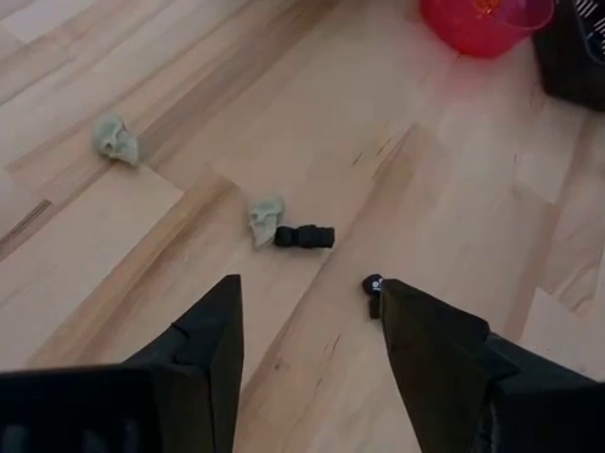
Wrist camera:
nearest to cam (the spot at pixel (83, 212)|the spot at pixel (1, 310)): spot at pixel (1, 310)
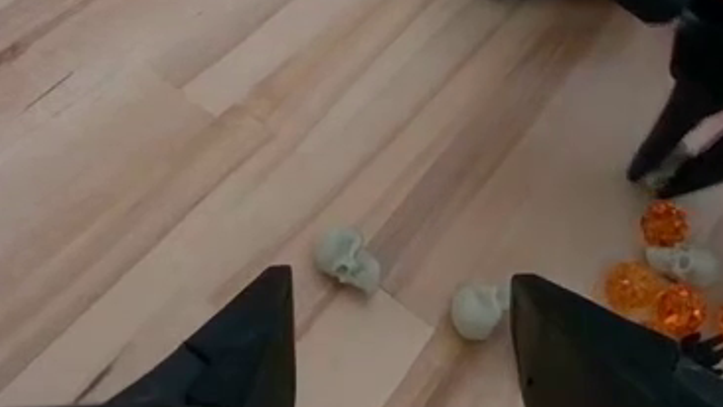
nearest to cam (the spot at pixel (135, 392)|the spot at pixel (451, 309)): spot at pixel (135, 392)
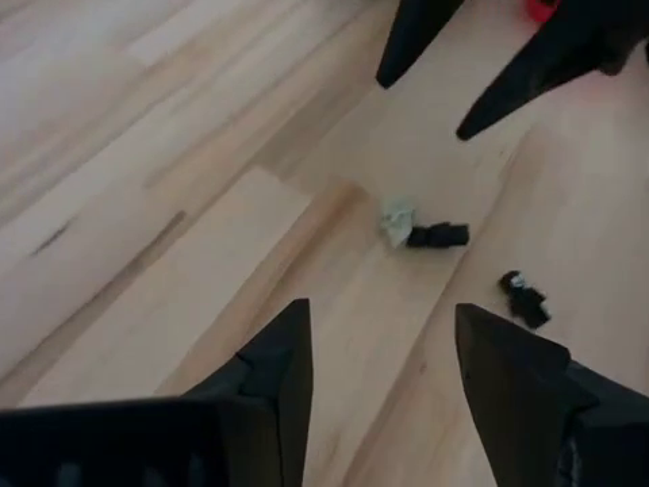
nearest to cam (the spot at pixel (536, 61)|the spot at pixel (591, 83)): spot at pixel (536, 61)
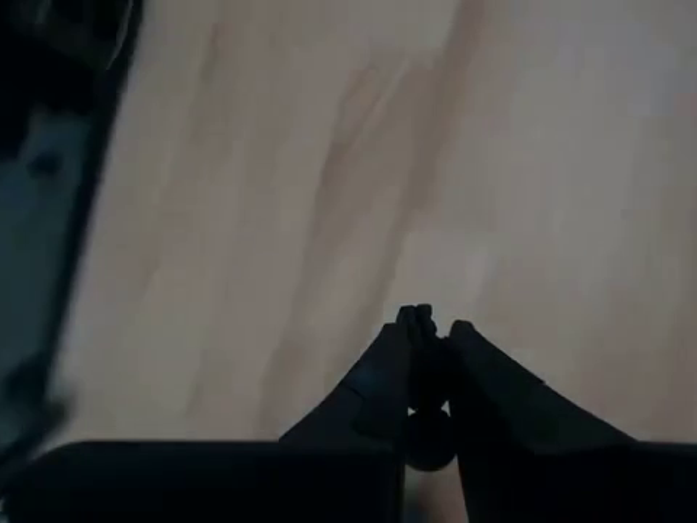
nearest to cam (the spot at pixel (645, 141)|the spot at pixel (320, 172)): spot at pixel (645, 141)
